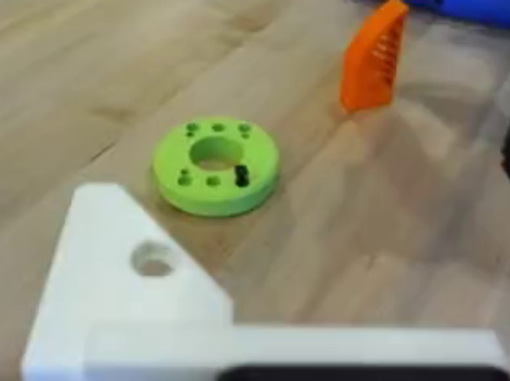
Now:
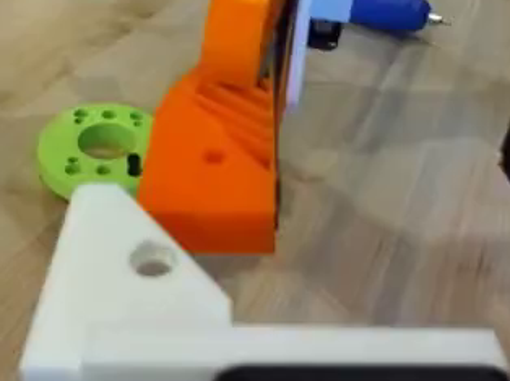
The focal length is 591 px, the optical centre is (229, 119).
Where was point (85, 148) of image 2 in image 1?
[196, 160]
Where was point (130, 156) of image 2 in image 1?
[237, 167]
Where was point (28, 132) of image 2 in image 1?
[146, 145]
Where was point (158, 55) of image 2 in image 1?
[267, 68]
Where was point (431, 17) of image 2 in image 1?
out of view
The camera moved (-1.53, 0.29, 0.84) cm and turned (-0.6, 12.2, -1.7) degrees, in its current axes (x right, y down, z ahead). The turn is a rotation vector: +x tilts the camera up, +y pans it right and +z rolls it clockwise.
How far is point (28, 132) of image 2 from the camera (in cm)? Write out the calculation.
Same point in image 1: (146, 145)
Lens distortion: small
Corrected for the turn = (146, 145) rotated by (0.6, -12.2, 1.7) degrees = (11, 135)
Parallax in x = 11 - 28 = -17 px
Pixels from centre = 11 - 229 = -218 px
Depth = (focal length * move right - pixels from centre * move ahead) / parallax = (591 * (-1.53) - (-218) * 0.84) / (-17) = (-904.23 - (-183.12)) / (-17) = -721.11 / (-17) = 42.4 cm
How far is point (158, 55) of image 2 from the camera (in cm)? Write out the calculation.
Same point in image 1: (267, 68)
Lens distortion: small
Corrected for the turn = (267, 68) rotated by (0.6, -12.2, 1.7) degrees = (142, 61)
Parallax in x = 142 - 158 = -16 px
Pixels from centre = 142 - 229 = -87 px
Depth = (focal length * move right - pixels from centre * move ahead) / parallax = (591 * (-1.53) - (-87) * 0.84) / (-16) = (-904.23 - (-73.08)) / (-16) = -831.15 / (-16) = 51.9 cm
